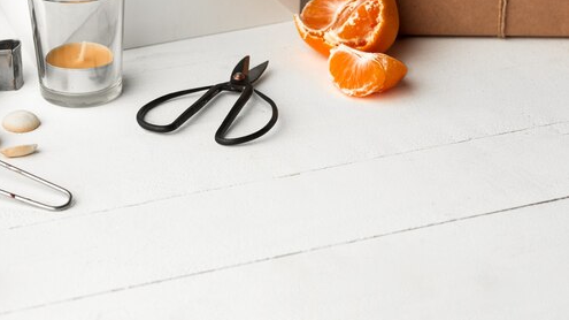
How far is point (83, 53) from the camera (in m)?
0.940
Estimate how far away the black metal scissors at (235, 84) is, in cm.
93.2
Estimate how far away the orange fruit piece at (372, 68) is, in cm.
94.5
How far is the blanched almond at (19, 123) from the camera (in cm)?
91.8
